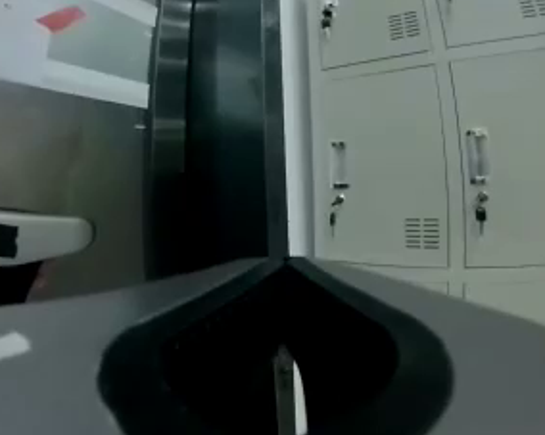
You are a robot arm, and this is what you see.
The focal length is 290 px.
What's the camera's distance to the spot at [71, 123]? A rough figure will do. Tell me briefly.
Estimated at 43 centimeters.
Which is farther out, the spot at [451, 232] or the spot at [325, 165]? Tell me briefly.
The spot at [325, 165] is more distant.
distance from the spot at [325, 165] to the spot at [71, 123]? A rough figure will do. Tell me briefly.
I'd say 51 centimeters.
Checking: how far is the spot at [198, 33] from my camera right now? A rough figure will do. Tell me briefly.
Looks like 56 centimeters.
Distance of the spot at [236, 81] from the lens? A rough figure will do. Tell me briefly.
I'd say 52 centimeters.
